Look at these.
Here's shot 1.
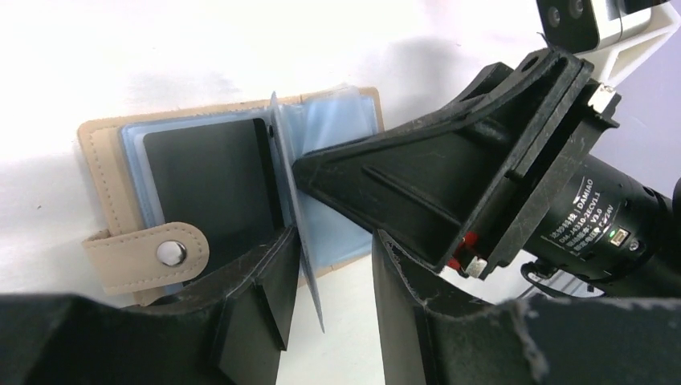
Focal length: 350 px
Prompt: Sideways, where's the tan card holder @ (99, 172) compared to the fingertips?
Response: left by 9.1 centimeters

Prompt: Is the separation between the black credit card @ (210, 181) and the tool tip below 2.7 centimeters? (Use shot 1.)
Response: nope

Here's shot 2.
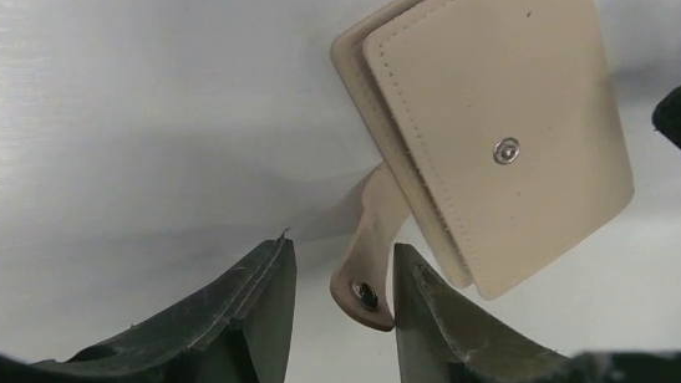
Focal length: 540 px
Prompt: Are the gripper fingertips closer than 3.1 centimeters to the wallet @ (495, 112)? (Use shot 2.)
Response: nope

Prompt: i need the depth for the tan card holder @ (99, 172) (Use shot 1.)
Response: about 13.4 centimeters

